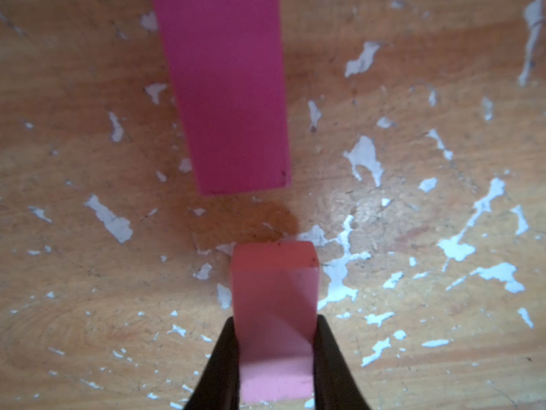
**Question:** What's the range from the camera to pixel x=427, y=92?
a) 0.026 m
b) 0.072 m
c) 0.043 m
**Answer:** b

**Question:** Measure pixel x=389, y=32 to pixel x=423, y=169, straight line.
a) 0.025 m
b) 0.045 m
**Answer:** b

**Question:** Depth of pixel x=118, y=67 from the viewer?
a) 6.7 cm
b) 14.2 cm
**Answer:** a

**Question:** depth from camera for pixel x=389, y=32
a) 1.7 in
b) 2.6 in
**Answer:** b

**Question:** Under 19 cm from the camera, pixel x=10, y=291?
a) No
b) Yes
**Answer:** b

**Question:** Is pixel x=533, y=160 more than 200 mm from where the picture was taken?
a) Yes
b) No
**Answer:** b

